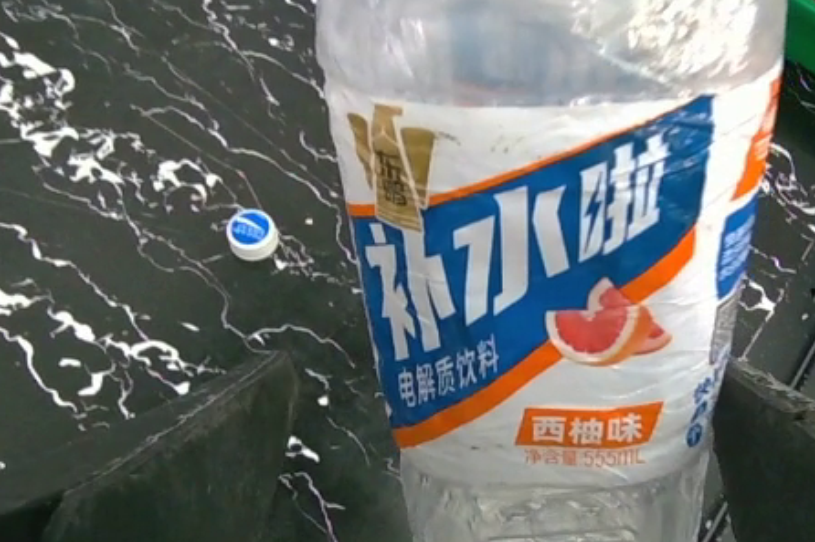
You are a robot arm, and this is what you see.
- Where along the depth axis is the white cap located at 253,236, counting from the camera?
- Maybe 456 millimetres.
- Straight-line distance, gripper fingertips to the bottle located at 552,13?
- Estimated at 82 millimetres.
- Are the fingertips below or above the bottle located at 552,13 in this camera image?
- The fingertips appear below the bottle located at 552,13 in the camera image.
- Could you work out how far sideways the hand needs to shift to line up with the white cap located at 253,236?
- 161 millimetres to the left, more or less.
